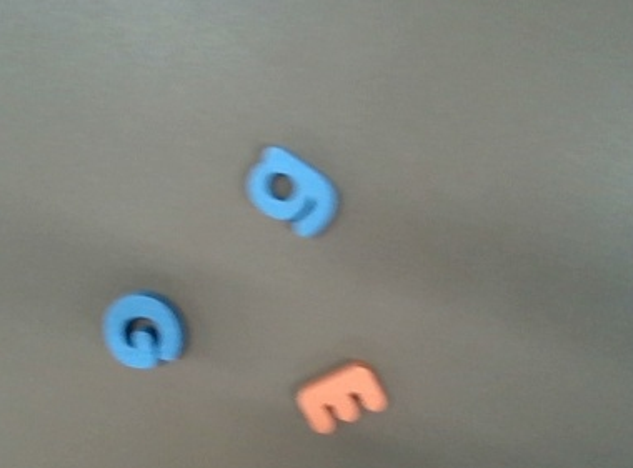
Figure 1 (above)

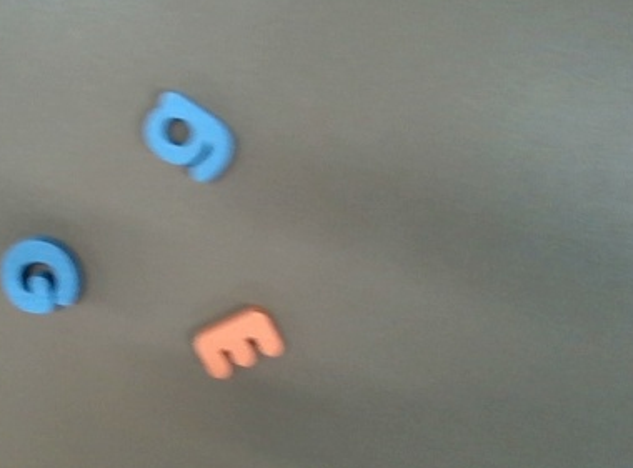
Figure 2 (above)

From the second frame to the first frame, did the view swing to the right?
no
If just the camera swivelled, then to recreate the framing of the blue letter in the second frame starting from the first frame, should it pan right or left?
right
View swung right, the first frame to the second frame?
yes
